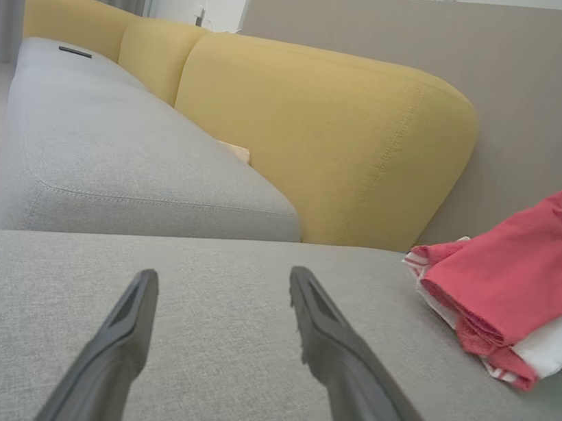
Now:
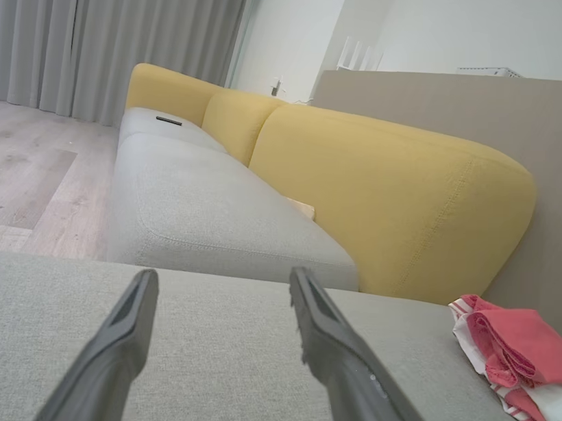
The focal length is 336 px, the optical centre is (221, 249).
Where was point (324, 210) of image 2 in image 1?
[260, 152]
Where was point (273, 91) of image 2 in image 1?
[197, 21]
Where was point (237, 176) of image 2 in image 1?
[159, 115]
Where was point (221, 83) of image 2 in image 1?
[138, 11]
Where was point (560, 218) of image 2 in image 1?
[498, 154]
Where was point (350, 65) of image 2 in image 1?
out of view
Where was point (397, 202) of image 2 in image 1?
[341, 139]
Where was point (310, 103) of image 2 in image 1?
[239, 33]
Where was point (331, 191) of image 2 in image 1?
[267, 130]
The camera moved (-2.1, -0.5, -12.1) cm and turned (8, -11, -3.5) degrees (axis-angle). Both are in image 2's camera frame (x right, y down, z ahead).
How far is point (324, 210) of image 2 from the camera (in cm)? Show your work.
In image 1: (260, 152)
Lens distortion: small
With the camera's turn undone = (260, 152) rotated by (-8, 11, 3.5) degrees = (330, 203)
Parallax in y = 203 - 210 = -7 px, too small to triangulate
Depth by eye ≈ 106.3 cm
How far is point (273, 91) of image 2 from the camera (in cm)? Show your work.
In image 1: (197, 21)
Lens distortion: small
With the camera's turn undone = (197, 21) rotated by (-8, 11, 3.5) degrees = (273, 83)
Parallax in y = 83 - 91 = -8 px, too small to triangulate
Depth by eye ≈ 235.7 cm
